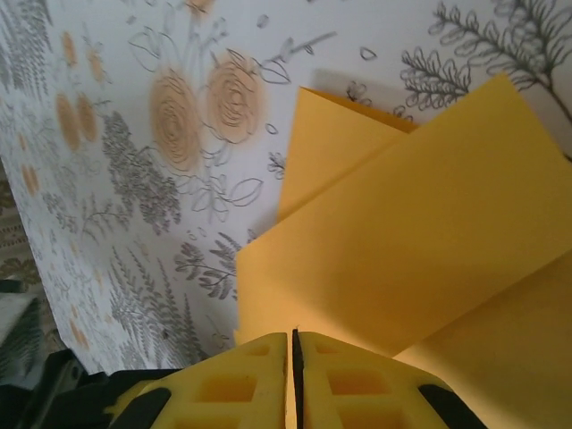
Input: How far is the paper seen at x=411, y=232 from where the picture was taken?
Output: About 7.7 centimeters.
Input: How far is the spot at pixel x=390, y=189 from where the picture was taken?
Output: About 7.8 centimeters.
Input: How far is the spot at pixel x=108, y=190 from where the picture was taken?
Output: About 22.2 centimeters.
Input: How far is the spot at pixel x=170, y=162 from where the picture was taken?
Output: About 15.7 centimeters.
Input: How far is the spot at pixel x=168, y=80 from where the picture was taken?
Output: About 14.0 centimeters.
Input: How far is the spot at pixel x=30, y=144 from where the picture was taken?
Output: About 34.2 centimeters.
